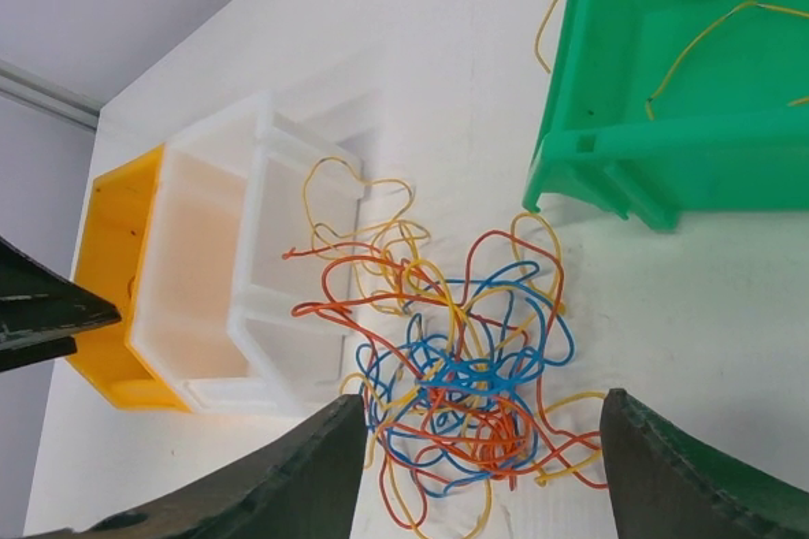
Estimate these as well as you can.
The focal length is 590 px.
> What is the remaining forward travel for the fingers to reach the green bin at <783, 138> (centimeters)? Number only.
6.2
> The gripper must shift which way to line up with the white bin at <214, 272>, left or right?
left
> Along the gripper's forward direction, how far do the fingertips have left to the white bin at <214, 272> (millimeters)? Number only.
242
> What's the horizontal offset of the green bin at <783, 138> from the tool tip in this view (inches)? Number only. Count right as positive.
3.2
